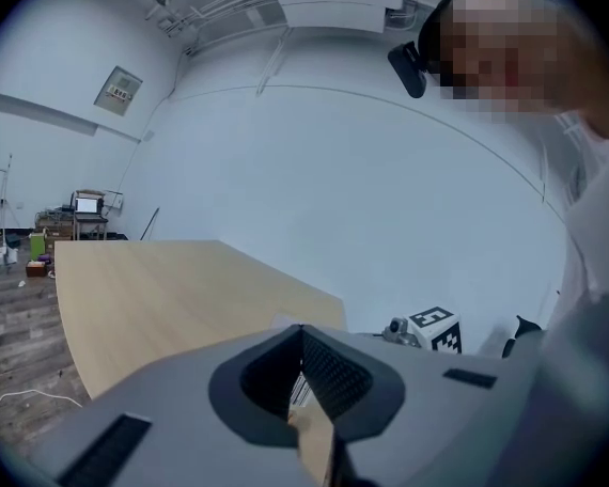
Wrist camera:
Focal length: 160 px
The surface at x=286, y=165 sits 1002 mm from the camera.
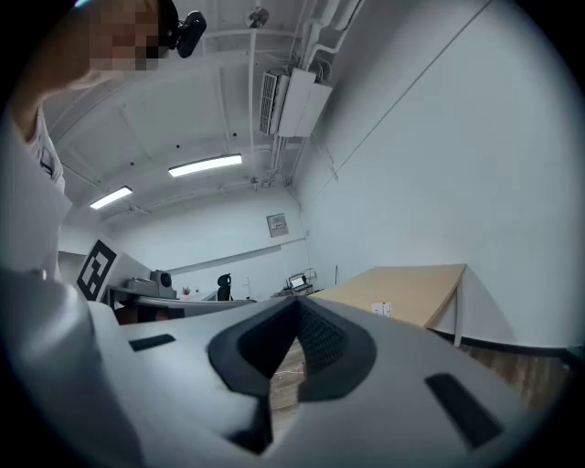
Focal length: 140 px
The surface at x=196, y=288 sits 2703 mm from the camera.
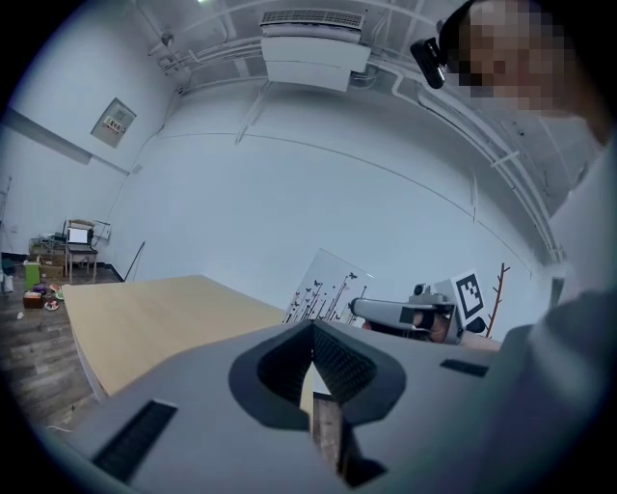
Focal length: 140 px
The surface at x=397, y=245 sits 1036 mm from the camera.
